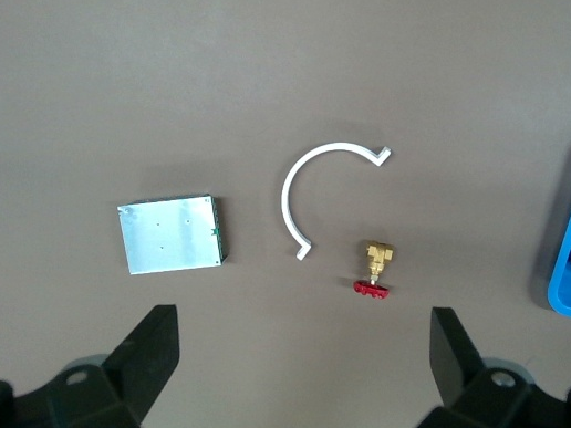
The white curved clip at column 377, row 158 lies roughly 437 millimeters from the fingertips.
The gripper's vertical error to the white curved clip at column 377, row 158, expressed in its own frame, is 38 millimeters up.
